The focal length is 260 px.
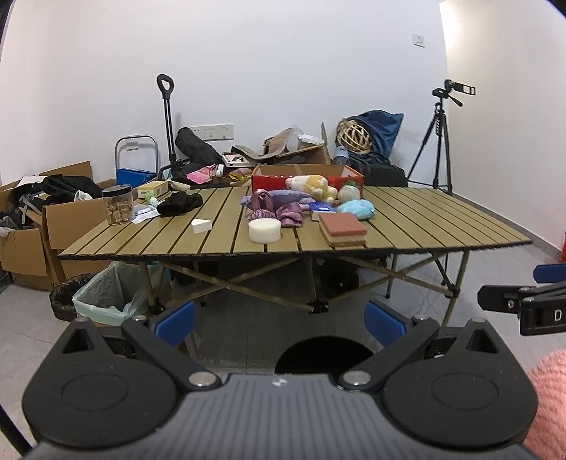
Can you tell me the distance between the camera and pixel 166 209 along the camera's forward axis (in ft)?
2.083

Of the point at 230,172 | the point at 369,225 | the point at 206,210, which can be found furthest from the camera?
the point at 230,172

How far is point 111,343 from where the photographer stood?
7.8cm

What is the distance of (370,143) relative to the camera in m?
1.288

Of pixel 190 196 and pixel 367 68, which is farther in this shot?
pixel 367 68

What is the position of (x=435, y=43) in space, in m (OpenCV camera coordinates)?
(1.044, -1.308, 1.200)

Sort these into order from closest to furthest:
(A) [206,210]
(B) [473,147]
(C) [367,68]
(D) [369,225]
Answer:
(D) [369,225] < (A) [206,210] < (C) [367,68] < (B) [473,147]

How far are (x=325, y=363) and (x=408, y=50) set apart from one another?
1777 millimetres

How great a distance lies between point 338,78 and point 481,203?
2.141 metres

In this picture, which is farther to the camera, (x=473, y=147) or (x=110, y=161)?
(x=473, y=147)

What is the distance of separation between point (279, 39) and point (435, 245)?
1393 millimetres

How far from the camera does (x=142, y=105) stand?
1.276m

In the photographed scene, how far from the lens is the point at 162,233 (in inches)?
21.43

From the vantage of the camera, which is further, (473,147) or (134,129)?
(473,147)

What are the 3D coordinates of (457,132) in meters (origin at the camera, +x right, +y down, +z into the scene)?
(2.051, -1.211, 2.403)

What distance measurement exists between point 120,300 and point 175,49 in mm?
1379

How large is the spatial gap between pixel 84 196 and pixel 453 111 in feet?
11.400

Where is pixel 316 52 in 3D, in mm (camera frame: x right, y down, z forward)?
(199, -1054, 1243)

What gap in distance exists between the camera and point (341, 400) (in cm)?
5.1

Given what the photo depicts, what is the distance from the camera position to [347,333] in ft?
3.044

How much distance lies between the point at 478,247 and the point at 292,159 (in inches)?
31.94

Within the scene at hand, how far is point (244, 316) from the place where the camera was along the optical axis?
1.030 m

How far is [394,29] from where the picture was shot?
1178 millimetres
